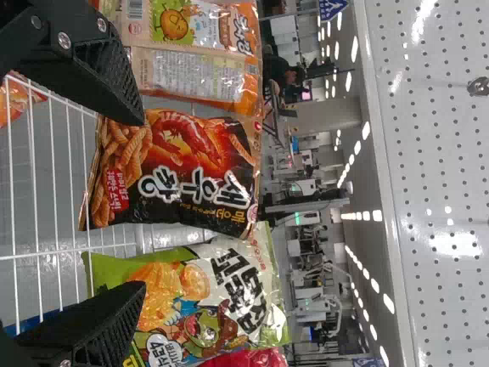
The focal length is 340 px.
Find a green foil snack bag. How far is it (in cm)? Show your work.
Location: (214, 302)
Edges: (176, 248), (201, 360)
Apparent span = √((201 − 176)² + (360 − 248)²) = 115 px
Physical span ≈ 13.4 cm
Depth = focal length × physical span ÷ apparent span = 340 × 13.4 ÷ 115 = 39.6 cm
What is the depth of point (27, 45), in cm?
9.4
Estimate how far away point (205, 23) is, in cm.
43.2
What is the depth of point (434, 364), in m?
0.416
